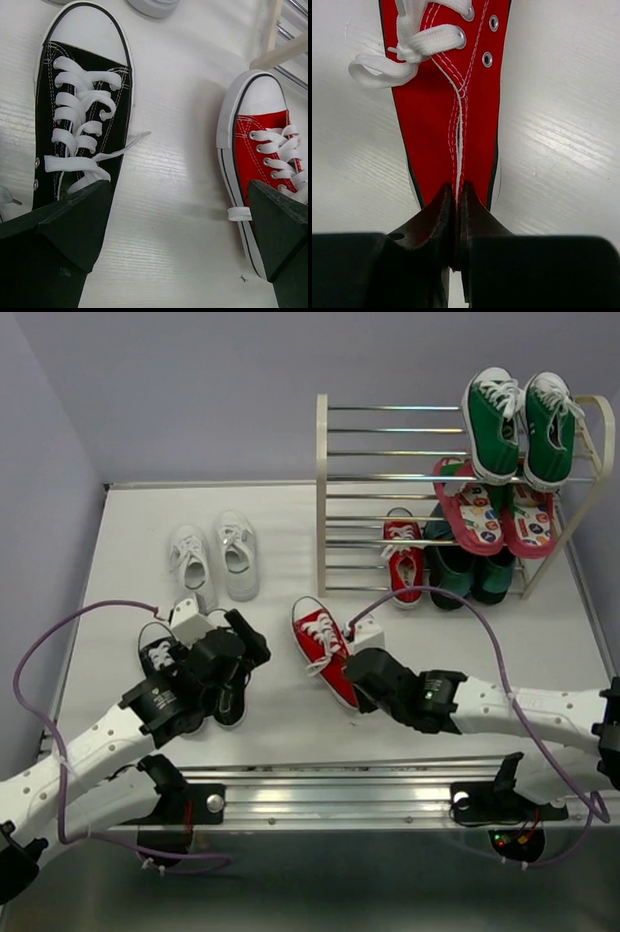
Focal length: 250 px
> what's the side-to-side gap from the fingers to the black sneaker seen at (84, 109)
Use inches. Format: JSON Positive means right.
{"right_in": -2.9}
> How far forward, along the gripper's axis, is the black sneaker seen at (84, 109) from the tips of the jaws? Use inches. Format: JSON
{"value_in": 2.7}
